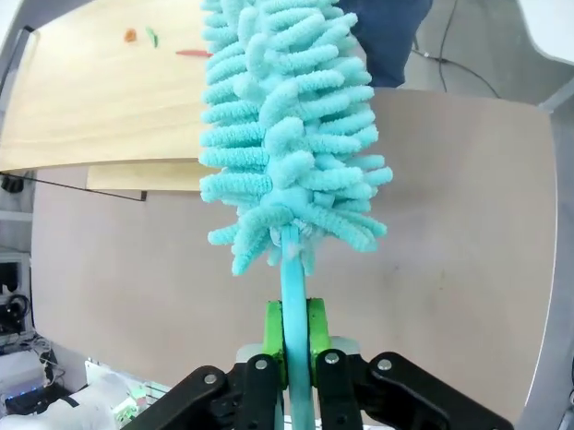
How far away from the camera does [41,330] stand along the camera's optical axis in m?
0.70

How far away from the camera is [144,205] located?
631 millimetres

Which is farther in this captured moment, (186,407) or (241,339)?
(241,339)

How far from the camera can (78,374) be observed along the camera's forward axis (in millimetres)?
1777

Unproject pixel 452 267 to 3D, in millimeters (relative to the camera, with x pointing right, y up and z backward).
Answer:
(270, -84, -492)

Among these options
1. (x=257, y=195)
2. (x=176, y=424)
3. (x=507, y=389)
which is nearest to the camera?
(x=176, y=424)

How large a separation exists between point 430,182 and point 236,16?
46.1 centimetres

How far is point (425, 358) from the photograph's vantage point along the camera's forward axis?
49.0 cm

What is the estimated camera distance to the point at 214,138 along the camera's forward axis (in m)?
0.13

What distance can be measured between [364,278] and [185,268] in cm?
32.6

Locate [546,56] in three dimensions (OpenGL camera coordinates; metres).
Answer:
(0.513, 0.317, -0.459)

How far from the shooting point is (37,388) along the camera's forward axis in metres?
1.59

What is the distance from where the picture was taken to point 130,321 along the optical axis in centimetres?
62.5

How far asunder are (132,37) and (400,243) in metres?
0.47

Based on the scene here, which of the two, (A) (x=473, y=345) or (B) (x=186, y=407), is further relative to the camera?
(A) (x=473, y=345)

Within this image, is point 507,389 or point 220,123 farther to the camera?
point 507,389

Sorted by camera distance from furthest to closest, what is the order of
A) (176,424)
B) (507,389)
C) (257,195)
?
(507,389) > (257,195) > (176,424)

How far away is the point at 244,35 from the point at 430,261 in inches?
18.83

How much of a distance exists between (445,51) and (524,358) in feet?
4.49

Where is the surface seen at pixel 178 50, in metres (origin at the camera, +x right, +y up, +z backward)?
(-0.089, 0.136, -0.241)

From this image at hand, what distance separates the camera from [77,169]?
27.06 inches

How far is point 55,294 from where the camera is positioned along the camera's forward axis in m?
0.69

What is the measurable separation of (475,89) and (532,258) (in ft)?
3.65
